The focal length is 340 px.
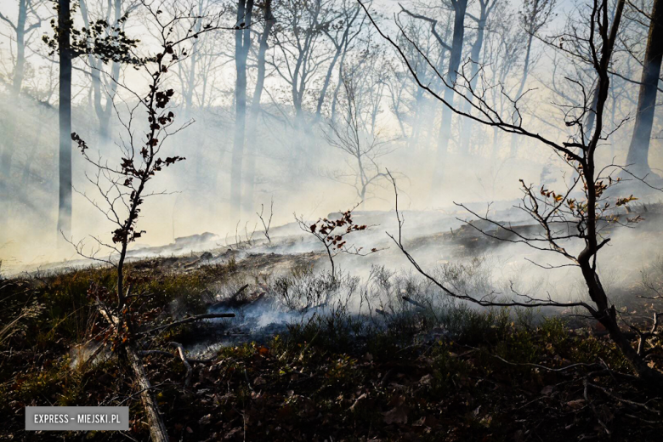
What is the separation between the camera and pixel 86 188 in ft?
71.1

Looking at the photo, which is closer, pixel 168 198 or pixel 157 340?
pixel 157 340

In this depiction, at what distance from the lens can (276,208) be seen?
940 inches

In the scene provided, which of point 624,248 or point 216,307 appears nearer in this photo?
point 216,307

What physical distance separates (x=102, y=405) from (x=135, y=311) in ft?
4.36

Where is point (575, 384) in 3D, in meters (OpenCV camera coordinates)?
(1.91, 1.28, 2.66)

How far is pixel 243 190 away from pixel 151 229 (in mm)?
8296

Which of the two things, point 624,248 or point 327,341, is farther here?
point 624,248

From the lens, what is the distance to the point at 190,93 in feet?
87.5

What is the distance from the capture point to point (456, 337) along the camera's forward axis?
371cm

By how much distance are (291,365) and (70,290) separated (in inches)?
157

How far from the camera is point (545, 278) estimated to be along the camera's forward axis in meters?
5.60

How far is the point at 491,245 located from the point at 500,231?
33.1 inches

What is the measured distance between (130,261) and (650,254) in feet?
35.6

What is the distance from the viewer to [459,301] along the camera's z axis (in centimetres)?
507

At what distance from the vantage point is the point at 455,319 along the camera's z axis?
12.8ft

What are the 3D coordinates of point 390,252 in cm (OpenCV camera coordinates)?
(135, 71, 780)

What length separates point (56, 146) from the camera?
88.2ft

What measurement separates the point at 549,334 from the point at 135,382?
12.7ft

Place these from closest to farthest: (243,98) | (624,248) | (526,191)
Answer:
(526,191) < (624,248) < (243,98)

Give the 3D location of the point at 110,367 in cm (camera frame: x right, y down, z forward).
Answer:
(-211, 140, 325)

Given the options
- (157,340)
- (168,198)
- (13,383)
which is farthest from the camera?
(168,198)

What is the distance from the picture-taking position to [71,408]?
273cm
